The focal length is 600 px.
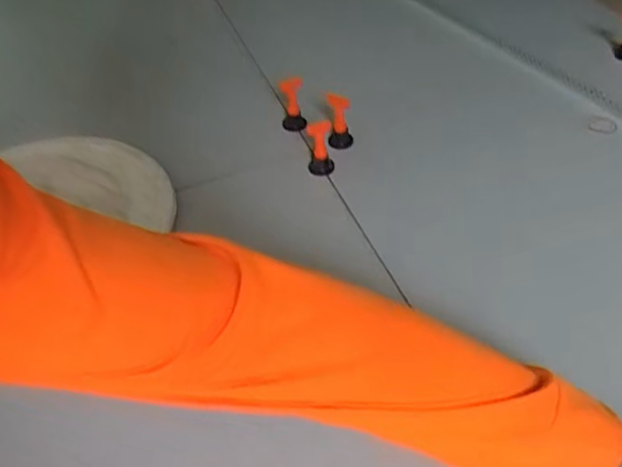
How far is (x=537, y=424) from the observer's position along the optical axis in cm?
37.5

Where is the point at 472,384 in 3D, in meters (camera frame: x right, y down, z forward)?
(0.103, 0.096, 0.377)

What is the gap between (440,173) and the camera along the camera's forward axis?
2.980 feet

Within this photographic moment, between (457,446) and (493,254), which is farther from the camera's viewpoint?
(493,254)

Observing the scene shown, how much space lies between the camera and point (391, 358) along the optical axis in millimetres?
355

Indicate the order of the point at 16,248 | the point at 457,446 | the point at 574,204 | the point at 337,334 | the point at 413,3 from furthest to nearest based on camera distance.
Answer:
1. the point at 413,3
2. the point at 574,204
3. the point at 457,446
4. the point at 337,334
5. the point at 16,248

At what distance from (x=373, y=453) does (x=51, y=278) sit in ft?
1.03

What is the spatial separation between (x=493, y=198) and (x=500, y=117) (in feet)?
0.39

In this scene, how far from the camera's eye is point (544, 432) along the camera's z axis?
0.38 metres

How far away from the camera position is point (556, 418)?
37.8cm

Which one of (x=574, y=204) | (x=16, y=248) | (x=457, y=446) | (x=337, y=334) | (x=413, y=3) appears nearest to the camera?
(x=16, y=248)

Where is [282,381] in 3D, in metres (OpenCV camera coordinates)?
(-0.016, 0.083, 0.337)

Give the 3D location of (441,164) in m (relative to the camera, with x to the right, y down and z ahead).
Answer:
(0.199, -0.106, 0.907)

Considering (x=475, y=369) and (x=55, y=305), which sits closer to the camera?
(x=55, y=305)

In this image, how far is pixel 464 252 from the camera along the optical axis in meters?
0.86

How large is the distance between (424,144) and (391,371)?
0.58m

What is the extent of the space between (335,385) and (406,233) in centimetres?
53.6

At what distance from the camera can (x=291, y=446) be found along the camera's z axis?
1.578 feet

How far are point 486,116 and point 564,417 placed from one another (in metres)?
0.56

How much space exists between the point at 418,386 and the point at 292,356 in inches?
3.39

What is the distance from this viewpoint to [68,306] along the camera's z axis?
0.850ft

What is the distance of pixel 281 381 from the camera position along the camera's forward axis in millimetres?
337

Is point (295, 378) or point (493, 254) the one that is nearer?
point (295, 378)
